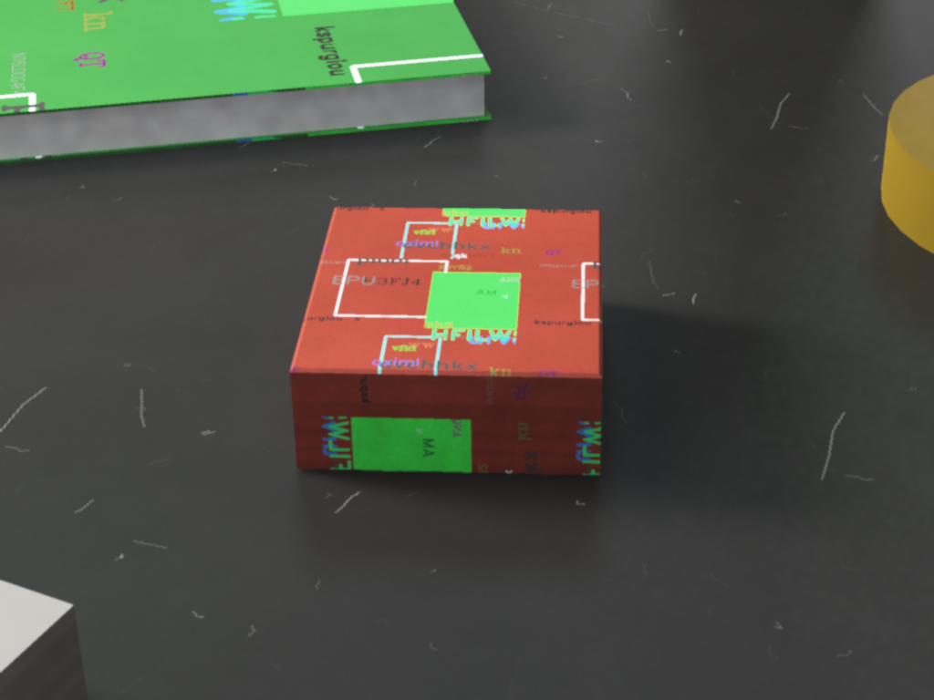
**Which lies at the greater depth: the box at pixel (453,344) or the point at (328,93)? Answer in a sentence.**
The point at (328,93) sits farther back.

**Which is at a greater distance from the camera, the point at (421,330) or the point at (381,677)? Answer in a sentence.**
The point at (421,330), it's more distant.

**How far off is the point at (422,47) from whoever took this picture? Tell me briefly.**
Maybe 62.3 cm.

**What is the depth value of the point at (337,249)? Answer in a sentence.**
I'd say 47.5 cm.

